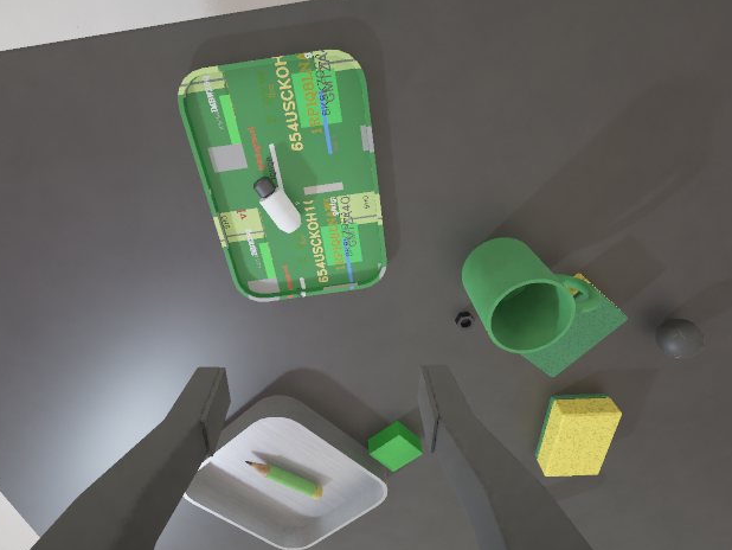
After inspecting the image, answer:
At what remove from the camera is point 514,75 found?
32.9 cm

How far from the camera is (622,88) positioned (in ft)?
1.11

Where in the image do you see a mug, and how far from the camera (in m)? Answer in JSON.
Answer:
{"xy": [526, 306], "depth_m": 0.398}

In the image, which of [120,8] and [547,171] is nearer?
[547,171]

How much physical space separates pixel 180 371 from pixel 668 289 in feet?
1.64

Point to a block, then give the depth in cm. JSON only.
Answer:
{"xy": [395, 446], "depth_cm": 48.3}

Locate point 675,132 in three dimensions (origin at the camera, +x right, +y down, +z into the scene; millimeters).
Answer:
(254, -117, 356)

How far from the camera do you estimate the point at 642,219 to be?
0.39 m

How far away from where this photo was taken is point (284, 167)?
0.35 m

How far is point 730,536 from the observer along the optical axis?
2.119ft

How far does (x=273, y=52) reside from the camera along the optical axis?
312 millimetres

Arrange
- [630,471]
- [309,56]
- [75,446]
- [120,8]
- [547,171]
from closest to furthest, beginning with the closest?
[309,56] < [547,171] < [75,446] < [630,471] < [120,8]

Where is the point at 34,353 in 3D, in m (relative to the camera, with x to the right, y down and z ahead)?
(-0.330, 0.079, 0.423)

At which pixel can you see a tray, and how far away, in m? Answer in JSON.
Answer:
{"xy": [303, 155], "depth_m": 0.345}

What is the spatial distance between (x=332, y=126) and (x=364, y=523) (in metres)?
0.52

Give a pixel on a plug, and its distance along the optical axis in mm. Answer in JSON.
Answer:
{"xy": [277, 205], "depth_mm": 342}

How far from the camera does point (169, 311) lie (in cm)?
40.9

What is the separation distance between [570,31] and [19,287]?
0.51 m

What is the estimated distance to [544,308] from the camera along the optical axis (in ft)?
1.24

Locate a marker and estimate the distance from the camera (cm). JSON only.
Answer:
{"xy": [288, 479], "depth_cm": 50.9}

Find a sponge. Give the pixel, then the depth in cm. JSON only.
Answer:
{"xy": [578, 334], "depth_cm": 41.5}

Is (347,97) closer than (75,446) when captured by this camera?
Yes

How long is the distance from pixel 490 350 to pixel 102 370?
0.40 m
